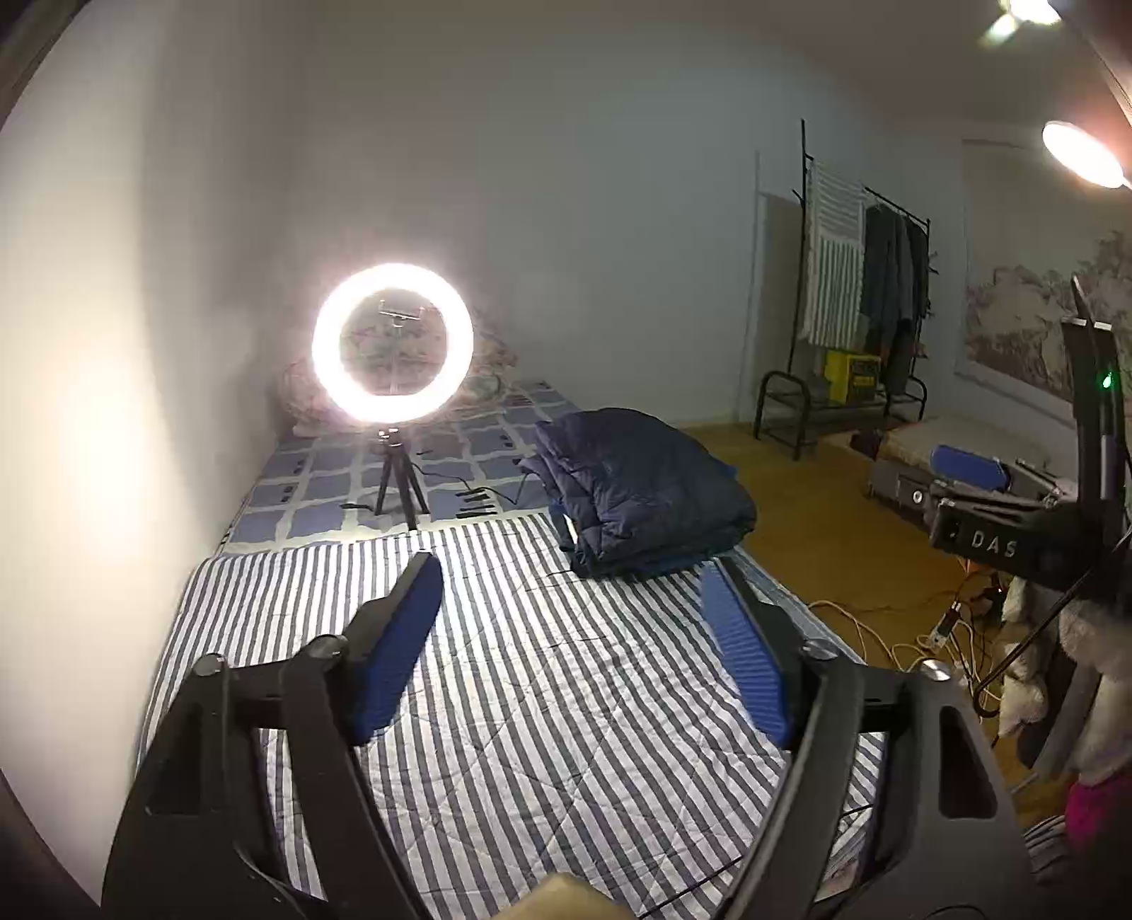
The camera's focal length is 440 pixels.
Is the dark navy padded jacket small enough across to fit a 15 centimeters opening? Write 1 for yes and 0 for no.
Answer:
0
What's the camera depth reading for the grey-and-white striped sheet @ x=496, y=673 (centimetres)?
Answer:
45.8 centimeters.
